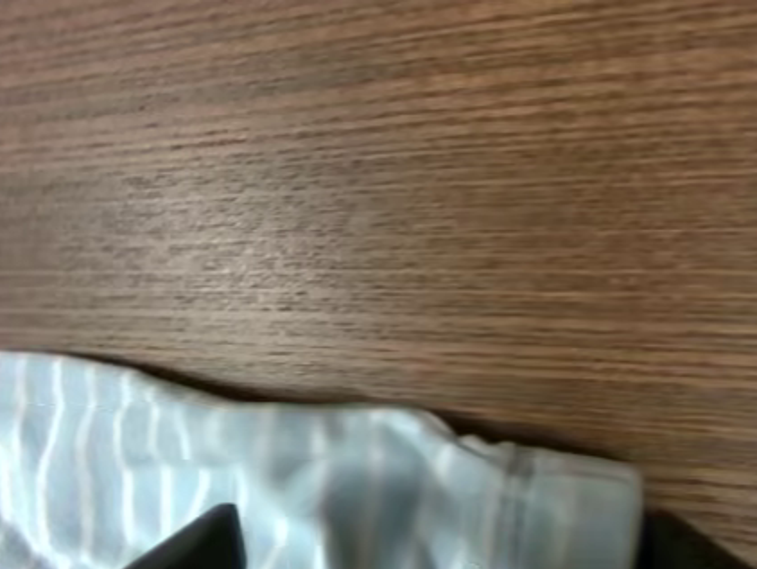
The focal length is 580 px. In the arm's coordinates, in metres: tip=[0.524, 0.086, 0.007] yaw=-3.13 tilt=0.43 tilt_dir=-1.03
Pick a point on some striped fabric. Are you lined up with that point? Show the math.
Striped fabric: at (443, 539)
Spot straight below the gripper: (460, 517)
Error right in the image ≈ -0.003 m
Error up in the image ≈ -0.005 m
Image right, in the arm's axes = (cos(yaw), sin(yaw)) = (cos(-3.13), sin(-3.13)) = (-1.000, -0.012)
Image up, in the arm's axes = (-sin(yaw), cos(yaw)) = (0.012, -1.000)
Move = error right × image right + error up × image up = -0.003 × (-1.000, -0.012) + (-0.005) × (0.012, -1.000) = (0.003, 0.005) m
Goal = tip + move = (0.524, 0.086) + (0.003, 0.005) = (0.527, 0.091) m
Distance to move = √(0.003² + 0.005²) = 0.006 m
Lined up (within 0.02 m)? 0.006 < 0.02, so yes
